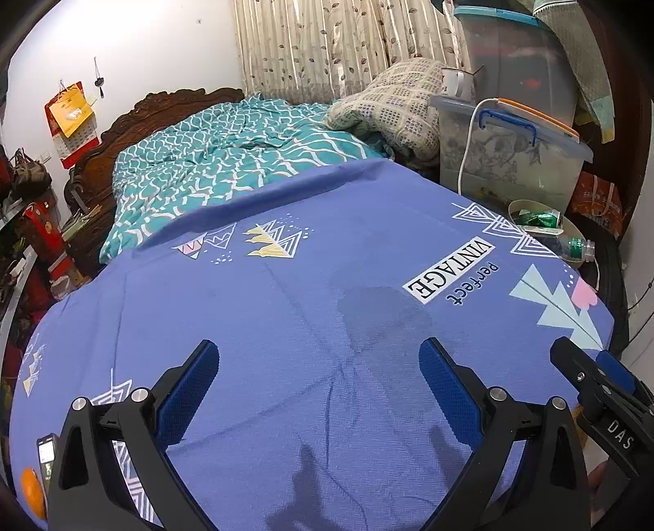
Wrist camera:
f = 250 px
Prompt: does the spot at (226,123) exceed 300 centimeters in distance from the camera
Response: no

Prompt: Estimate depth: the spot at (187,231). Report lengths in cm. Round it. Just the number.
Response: 48

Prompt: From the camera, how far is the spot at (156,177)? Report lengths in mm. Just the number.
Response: 926

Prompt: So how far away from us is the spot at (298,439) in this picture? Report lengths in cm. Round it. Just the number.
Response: 17

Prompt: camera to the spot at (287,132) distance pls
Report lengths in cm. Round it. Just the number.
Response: 106

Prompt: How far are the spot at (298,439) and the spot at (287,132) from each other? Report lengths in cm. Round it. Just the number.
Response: 122

